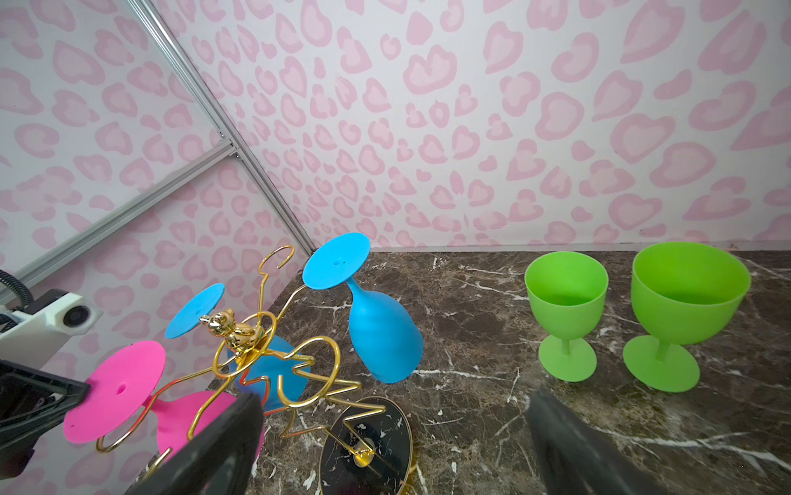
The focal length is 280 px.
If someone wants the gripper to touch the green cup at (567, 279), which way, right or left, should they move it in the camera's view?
right
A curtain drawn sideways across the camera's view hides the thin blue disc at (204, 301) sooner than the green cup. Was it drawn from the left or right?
left
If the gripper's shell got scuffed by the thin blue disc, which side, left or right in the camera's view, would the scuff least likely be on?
right
